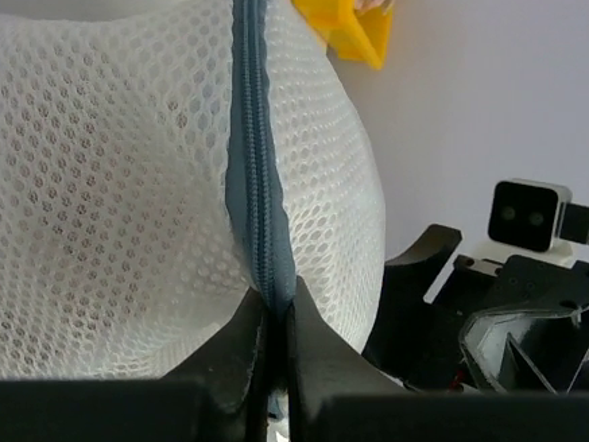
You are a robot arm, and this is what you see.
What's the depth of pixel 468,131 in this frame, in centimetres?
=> The depth is 70.3 centimetres.
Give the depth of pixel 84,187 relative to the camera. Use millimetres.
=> Estimated at 137 millimetres.
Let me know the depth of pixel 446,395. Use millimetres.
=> Roughly 35 millimetres.
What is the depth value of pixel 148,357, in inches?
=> Approximately 6.2 inches.
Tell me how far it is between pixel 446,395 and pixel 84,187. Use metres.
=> My estimate is 0.123 metres.
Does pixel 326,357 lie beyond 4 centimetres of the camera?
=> Yes
